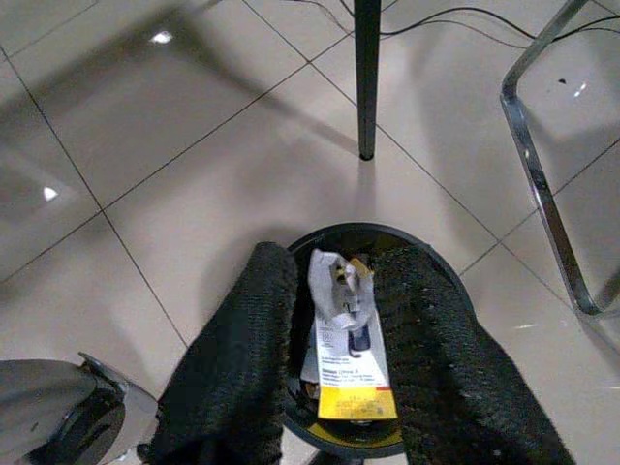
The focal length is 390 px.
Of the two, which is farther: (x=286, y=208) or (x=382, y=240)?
(x=286, y=208)

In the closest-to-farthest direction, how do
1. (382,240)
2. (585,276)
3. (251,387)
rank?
(251,387) < (382,240) < (585,276)

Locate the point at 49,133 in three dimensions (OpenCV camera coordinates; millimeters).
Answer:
(-570, -207, 862)

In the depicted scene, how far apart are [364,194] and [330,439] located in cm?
41.3

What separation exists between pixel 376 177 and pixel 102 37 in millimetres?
742

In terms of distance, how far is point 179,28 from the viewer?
35.48 inches

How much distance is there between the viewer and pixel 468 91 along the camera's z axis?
0.734 meters

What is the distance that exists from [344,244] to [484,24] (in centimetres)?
59.7

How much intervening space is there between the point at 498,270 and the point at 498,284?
0.022 m

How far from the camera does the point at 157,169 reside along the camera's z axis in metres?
0.786

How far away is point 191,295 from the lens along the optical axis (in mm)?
686

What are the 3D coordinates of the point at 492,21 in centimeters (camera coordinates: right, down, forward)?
(35.9, -40.4, 77.3)

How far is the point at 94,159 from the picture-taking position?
32.35 inches

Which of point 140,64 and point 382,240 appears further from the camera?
point 140,64

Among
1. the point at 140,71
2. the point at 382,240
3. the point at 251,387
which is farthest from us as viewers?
the point at 140,71

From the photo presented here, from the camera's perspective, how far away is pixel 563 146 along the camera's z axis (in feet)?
2.217

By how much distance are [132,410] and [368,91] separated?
50.1 cm

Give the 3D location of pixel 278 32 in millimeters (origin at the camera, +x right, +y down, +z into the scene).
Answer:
(-68, -422, 852)

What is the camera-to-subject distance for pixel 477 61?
0.750m

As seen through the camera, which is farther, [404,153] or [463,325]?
[404,153]

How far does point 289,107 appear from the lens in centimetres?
78.5

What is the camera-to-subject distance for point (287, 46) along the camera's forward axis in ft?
2.739

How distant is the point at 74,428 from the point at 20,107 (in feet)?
2.831
